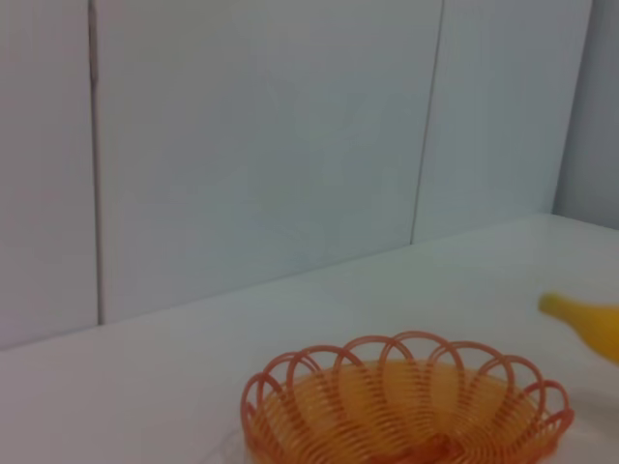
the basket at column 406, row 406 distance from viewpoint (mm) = 344
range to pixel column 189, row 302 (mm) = 507
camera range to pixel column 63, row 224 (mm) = 414
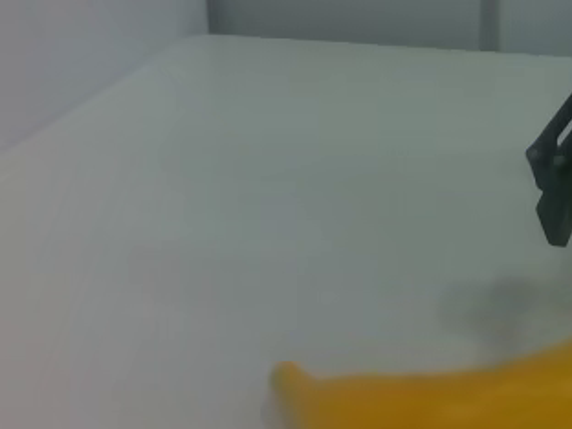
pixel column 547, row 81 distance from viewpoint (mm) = 775
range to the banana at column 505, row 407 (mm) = 397
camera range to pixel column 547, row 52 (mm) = 873
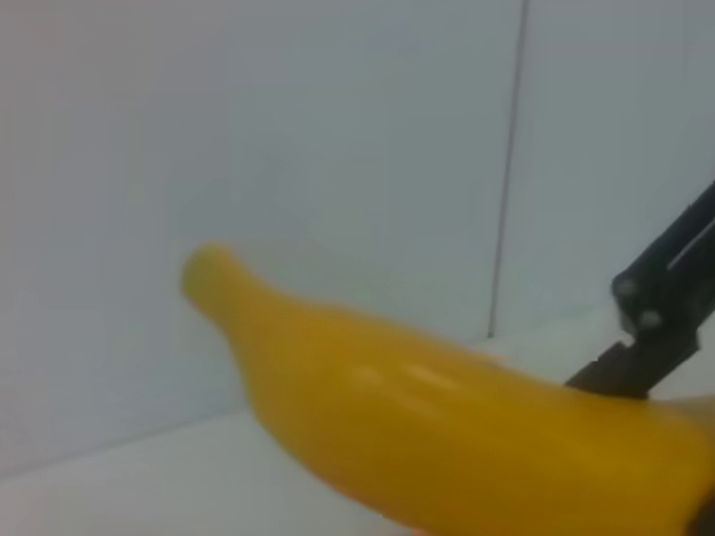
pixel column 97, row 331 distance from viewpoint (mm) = 483
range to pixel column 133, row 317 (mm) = 496
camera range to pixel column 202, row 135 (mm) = 500
